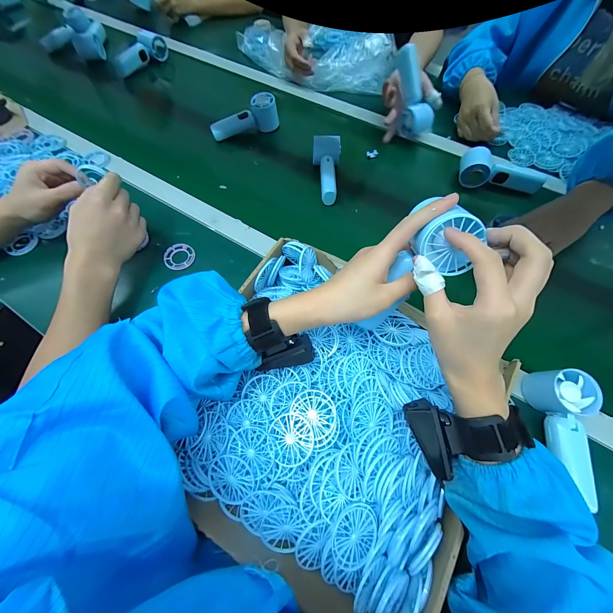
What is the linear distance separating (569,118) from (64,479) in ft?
3.41

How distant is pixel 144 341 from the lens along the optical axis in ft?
0.78

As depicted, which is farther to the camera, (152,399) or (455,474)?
(455,474)

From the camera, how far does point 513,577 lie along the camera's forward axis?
209 mm

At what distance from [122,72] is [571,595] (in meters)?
1.20

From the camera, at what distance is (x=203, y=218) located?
0.50 metres

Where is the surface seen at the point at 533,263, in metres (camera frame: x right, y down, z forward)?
(0.167, -0.031, 0.196)

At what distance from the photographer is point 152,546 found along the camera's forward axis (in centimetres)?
19.6

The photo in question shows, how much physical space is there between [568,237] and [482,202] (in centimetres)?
20.4

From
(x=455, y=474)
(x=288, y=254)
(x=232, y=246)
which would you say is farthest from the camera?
(x=232, y=246)

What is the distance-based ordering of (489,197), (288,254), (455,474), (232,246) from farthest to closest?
(489,197) → (232,246) → (288,254) → (455,474)

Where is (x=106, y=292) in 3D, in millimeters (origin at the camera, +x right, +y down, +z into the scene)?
(-300, -21, 398)

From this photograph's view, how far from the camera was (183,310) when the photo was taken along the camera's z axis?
24.6 cm

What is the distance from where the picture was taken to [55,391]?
0.607 ft

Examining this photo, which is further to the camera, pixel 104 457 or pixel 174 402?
pixel 174 402

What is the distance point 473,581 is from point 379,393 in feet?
0.57

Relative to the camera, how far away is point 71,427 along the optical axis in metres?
0.19

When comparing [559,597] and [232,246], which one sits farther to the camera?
[232,246]

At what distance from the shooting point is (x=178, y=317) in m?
0.25

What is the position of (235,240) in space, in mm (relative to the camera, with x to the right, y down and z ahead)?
(-130, -120, 487)

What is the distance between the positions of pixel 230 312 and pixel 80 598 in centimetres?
20.6

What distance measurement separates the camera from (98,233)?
382 mm

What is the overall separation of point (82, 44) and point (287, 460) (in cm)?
115.5
